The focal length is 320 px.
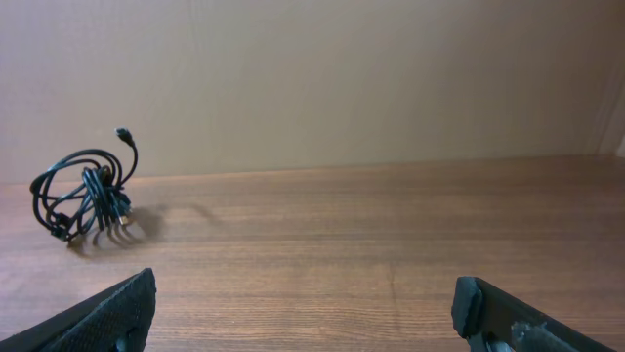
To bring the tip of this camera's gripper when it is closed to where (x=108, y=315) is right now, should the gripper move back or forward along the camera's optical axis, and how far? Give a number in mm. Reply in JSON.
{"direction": "back", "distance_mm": 22}

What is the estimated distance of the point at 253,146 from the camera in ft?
2.055

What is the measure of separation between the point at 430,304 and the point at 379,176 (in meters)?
0.292

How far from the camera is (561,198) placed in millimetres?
469

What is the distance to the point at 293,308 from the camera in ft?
1.064

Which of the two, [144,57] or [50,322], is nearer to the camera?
[50,322]

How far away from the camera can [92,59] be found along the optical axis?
1.856ft

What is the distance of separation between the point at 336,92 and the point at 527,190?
35.1 cm

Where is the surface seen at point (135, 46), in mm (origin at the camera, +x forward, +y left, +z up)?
(552, 306, 226)

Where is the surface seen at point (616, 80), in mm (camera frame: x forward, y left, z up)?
(536, -524, 161)

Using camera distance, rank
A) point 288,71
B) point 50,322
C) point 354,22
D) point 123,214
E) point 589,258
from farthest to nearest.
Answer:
point 288,71 > point 354,22 > point 123,214 > point 589,258 > point 50,322

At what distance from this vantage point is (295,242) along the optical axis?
42.4 centimetres

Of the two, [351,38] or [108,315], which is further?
[351,38]

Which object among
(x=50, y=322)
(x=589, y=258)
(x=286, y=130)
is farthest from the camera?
(x=286, y=130)

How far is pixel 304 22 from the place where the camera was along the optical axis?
0.522m

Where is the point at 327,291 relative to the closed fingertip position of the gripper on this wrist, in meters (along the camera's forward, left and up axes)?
(0.245, -0.020, -0.090)

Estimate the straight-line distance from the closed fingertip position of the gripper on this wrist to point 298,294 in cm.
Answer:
26.3

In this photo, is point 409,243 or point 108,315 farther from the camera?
point 409,243

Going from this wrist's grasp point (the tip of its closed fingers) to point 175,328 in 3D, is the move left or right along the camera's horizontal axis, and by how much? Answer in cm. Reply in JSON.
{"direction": "left", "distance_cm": 13.3}

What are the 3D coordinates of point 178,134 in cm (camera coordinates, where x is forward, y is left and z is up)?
(62.4, 25.9, 8.0)

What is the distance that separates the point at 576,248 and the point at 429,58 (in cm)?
34.9

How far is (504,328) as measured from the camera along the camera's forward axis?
7.4cm

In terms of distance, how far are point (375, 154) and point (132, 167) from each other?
0.494 metres

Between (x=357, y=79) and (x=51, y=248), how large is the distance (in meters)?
0.544

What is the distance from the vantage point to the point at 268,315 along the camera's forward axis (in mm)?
319

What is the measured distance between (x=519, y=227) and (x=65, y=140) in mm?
819

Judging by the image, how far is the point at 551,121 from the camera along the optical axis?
57.4cm
